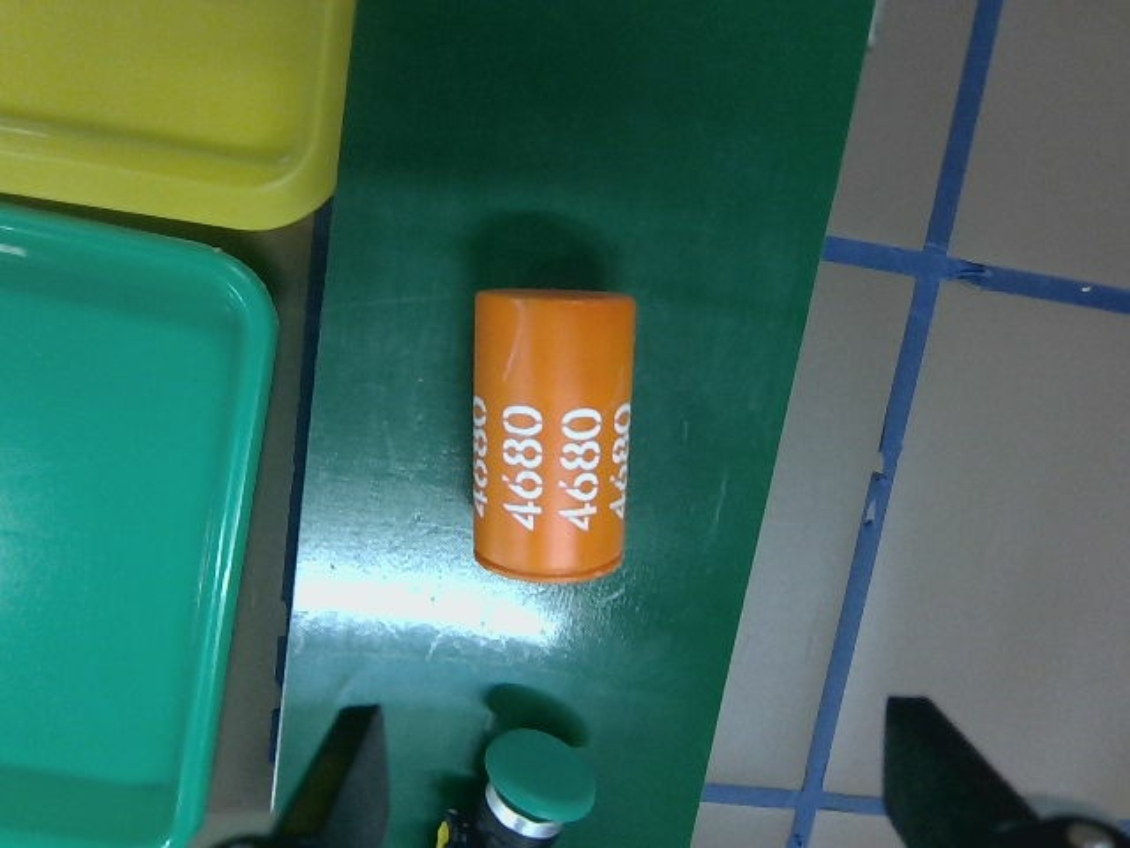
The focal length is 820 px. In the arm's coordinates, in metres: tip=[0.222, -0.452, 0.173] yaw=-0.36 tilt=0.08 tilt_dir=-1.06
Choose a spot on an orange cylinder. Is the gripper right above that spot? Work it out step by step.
Orange cylinder: pixel (551, 407)
Spot straight below the gripper: (594, 585)
Gap right in the picture ≈ -0.011 m
Gap up in the picture ≈ 0.054 m
Picture right, in the arm's axes = (cos(yaw), sin(yaw)) = (cos(-0.36), sin(-0.36)) = (0.936, -0.352)
Picture up, in the arm's axes = (-sin(yaw), cos(yaw)) = (0.352, 0.936)
Move = gap right · picture right + gap up · picture up = -0.011 · (0.936, -0.352) + 0.054 · (0.352, 0.936) = (0.009, 0.054) m
Goal = tip + move = (0.222, -0.452) + (0.009, 0.054) = (0.231, -0.398) m
Length of the move = √(0.009² + 0.054²) = 0.055 m
Lined up (within 0.02 m)? 0.055 ≥ 0.02, so no
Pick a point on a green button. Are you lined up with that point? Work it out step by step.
Green button: pixel (539, 776)
Spot straight below the gripper: (594, 585)
Gap right in the picture ≈ -0.018 m
Gap up in the picture ≈ -0.074 m
Picture right, in the arm's axes = (cos(yaw), sin(yaw)) = (cos(-0.36), sin(-0.36)) = (0.936, -0.352)
Picture up, in the arm's axes = (-sin(yaw), cos(yaw)) = (0.352, 0.936)
Move = gap right · picture right + gap up · picture up = -0.018 · (0.936, -0.352) + (-0.074) · (0.352, 0.936) = (-0.043, -0.063) m
Goal = tip + move = (0.222, -0.452) + (-0.043, -0.063) = (0.179, -0.515) m
Length of the move = √((-0.043)² + (-0.063)²) = 0.076 m
Lined up (within 0.02 m)? 0.076 ≥ 0.02, so no
